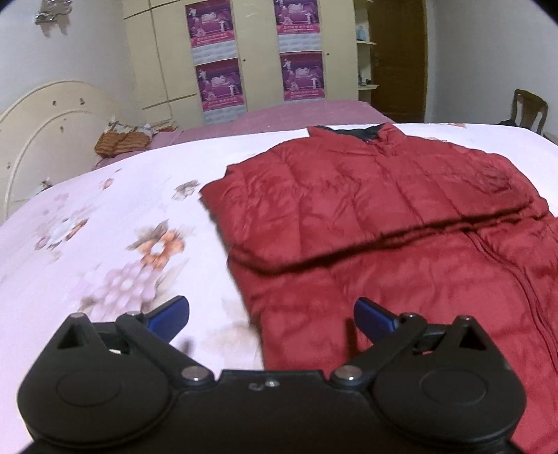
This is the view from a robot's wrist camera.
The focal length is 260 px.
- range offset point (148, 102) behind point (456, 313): 1.86 meters
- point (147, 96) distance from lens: 1.96 meters
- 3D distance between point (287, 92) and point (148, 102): 1.29 meters
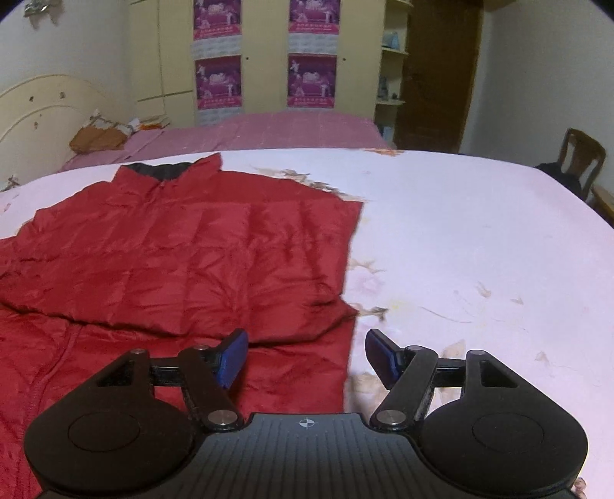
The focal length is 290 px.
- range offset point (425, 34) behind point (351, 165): 1.45 meters
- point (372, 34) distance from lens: 1.64 meters
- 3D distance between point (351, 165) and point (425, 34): 2.72 meters
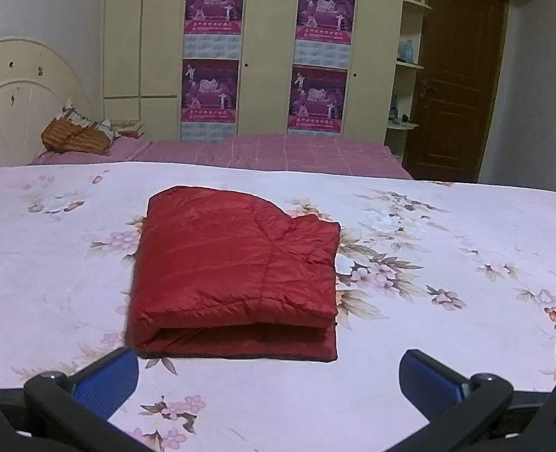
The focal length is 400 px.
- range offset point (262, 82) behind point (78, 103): 0.53 meters
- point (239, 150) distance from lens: 2.08 meters
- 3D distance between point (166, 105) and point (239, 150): 0.96 meters
